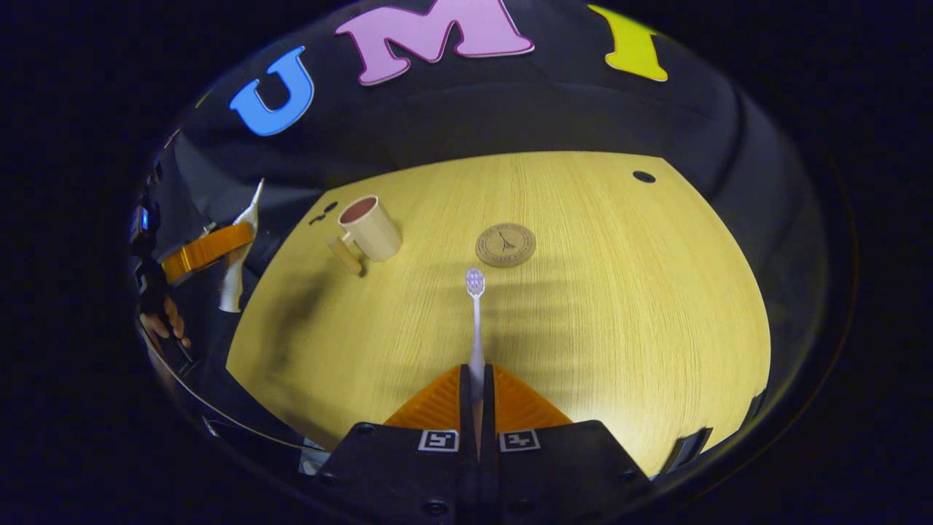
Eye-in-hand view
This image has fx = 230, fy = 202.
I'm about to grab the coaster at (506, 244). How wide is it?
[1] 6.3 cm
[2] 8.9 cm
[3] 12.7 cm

[2] 8.9 cm

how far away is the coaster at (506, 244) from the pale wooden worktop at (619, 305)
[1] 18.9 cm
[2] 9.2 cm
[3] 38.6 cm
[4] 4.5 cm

[1] 18.9 cm

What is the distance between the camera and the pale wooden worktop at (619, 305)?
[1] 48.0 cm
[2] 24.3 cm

[2] 24.3 cm

